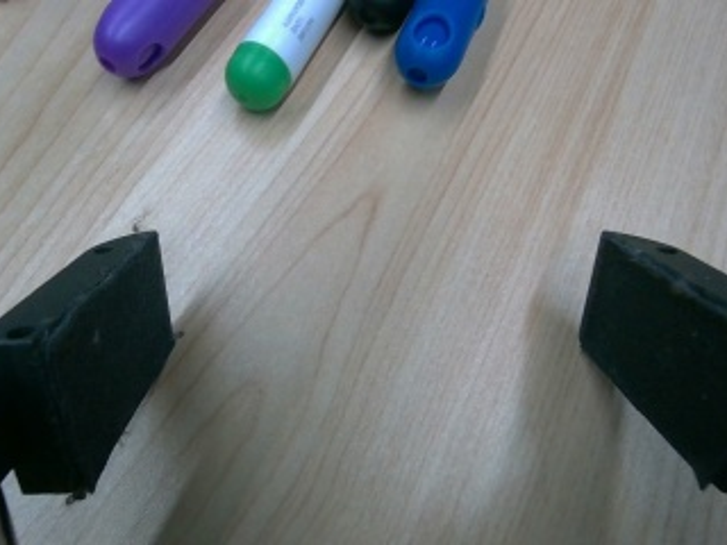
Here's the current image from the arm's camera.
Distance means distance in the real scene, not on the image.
dist the point at (51, 253) to the point at (10, 78)? -> 5 cm.
What's the distance from my viewpoint to the point at (51, 253)? -> 10 cm.
What distance separates the point at (485, 169) from the camera? -> 12 cm.
Quick check: how far is the point at (287, 42) from the point at (485, 169)? -> 5 cm.
Give me the range from the camera to the point at (462, 171). -> 12 cm.
Find the distance between the point at (187, 253) and the camera. -> 10 cm.
Can you tell how far the point at (694, 196) is from the camera? -> 12 cm.
Does the point at (10, 78) sit beyond the 30 cm mark from the camera? -> No.
